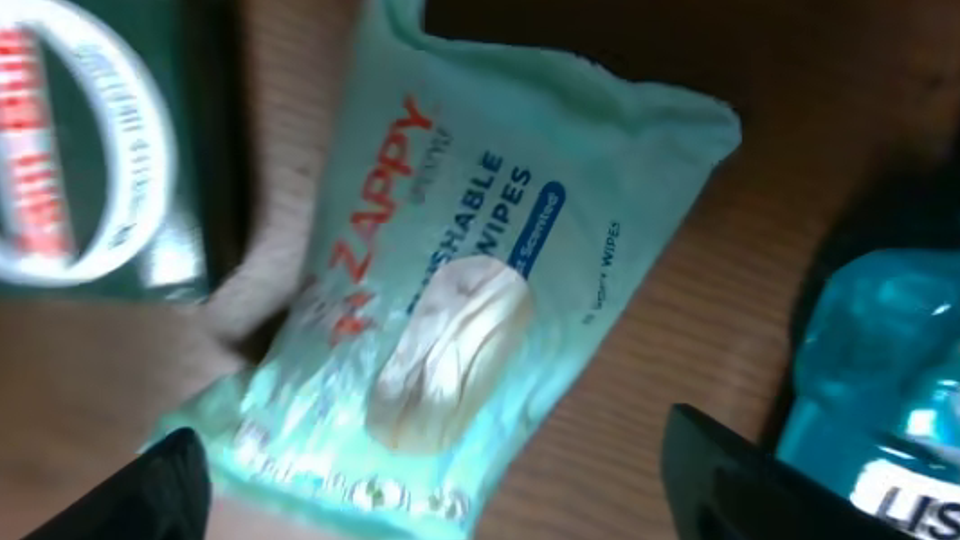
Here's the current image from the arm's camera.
Measured against the claw, the green Zam-Buk box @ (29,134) lies left.
The up/down move of the end effector in its own frame that lines it up with the green Zam-Buk box is 5 centimeters up.
In the pointing direction, the distance still to close between the jaws and the green Zam-Buk box is 3 centimeters.
The arm's lateral step to align the jaws with the blue Listerine bottle is 10 centimeters to the right.
The gap from the gripper tips to the pale green Zappy wipes pack is around 3 centimeters.
